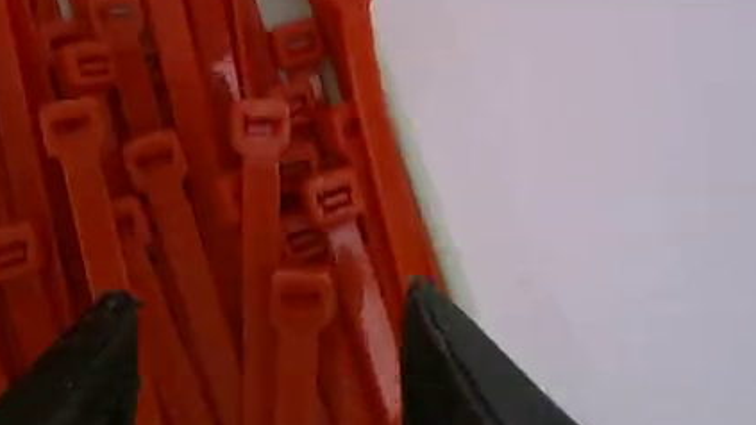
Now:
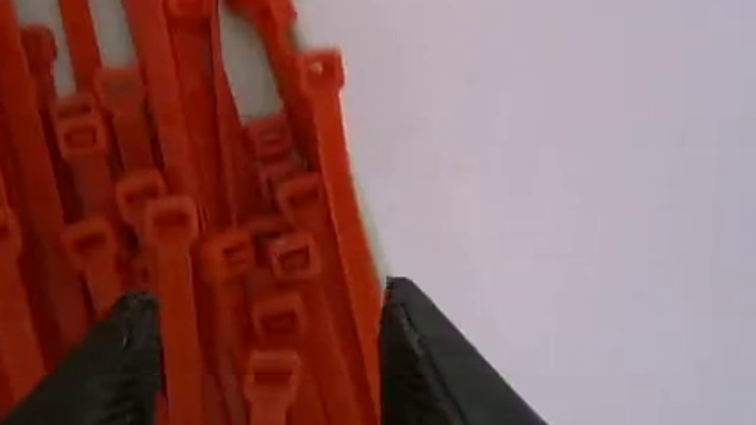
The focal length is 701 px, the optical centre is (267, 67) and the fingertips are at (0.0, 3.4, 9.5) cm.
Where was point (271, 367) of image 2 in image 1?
[298, 290]
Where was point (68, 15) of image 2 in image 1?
out of view
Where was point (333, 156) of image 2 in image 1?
[364, 72]
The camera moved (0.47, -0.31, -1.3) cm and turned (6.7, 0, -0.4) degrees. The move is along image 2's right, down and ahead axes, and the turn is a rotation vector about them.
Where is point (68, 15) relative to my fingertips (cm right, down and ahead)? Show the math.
Same point in image 1: out of view, so can't triangulate
Depth ≈ 14.3 cm
Right of the camera = (x - centre x) × depth / focal length = (68 - 267) × 14.3 / 701 = -4.1 cm
Down from the camera = (y - centre y) × depth / focal length = (15 - 67) × 14.3 / 701 = -1.1 cm
Offset = (right, down, depth) - fingertips = (-4.1, -1.1, 14.3) - (0.0, 3.4, 9.5) = (-4.1, -4.5, 4.8) cm
Would closing now pinch that exact spot? no
